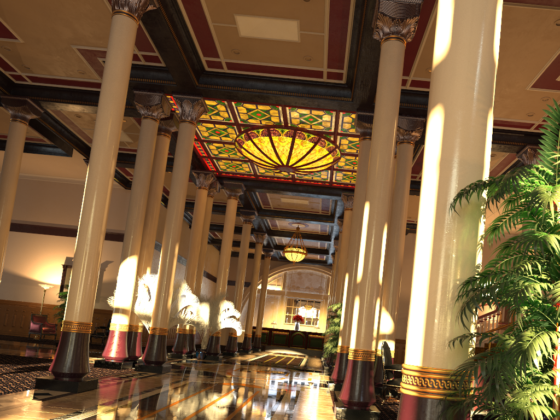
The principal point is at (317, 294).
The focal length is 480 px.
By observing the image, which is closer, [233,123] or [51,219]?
[233,123]

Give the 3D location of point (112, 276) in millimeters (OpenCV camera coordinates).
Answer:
(-7913, -706, 18372)

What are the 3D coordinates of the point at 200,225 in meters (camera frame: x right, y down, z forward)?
(-3.69, -2.19, 14.95)

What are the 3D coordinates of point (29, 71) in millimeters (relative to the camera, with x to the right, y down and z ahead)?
(-6389, -4898, 10426)

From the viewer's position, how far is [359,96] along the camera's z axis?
31.3 ft

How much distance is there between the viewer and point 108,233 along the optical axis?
60.7 ft

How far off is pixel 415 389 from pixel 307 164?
11.3m

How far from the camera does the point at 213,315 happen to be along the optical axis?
1520 centimetres

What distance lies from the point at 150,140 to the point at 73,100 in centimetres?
260

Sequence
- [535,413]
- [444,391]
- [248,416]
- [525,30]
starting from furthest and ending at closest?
1. [525,30]
2. [248,416]
3. [444,391]
4. [535,413]

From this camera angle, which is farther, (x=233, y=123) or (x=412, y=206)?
(x=412, y=206)

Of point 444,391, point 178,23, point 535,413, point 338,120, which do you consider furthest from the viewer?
point 338,120

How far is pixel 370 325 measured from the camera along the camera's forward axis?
6.41m

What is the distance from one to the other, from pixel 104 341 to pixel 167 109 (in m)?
10.3

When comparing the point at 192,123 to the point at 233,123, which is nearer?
the point at 192,123

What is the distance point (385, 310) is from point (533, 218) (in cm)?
786

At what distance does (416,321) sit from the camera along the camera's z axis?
2.41 m

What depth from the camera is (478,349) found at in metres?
14.6

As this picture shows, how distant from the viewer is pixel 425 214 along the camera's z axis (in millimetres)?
2478

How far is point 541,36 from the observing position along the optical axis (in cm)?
769

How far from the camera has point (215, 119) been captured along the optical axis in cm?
1187

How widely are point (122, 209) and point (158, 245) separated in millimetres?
2071

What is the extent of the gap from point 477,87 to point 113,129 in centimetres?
580
